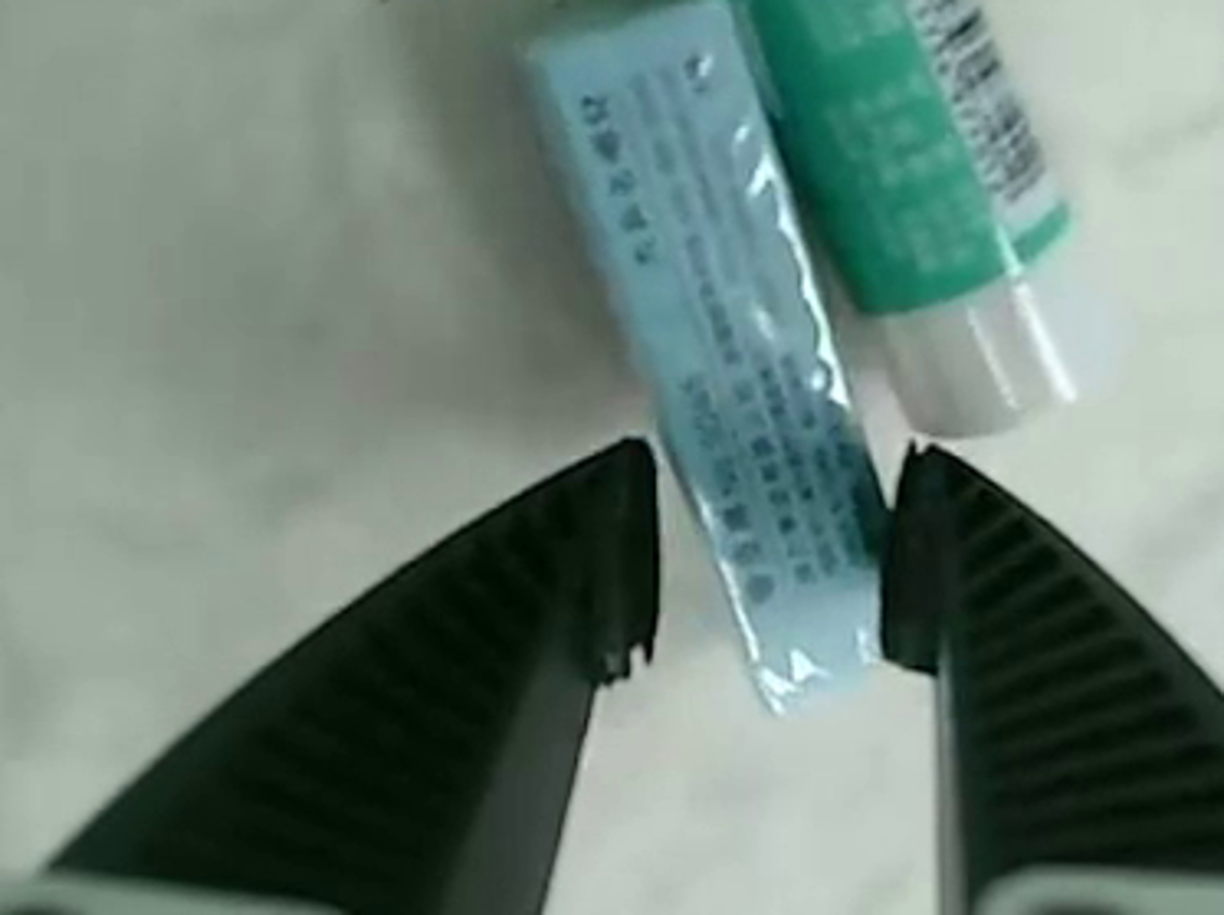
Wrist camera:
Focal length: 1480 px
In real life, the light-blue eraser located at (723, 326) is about 63mm long.
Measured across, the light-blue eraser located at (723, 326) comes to 17mm.
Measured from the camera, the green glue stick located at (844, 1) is 126mm away.
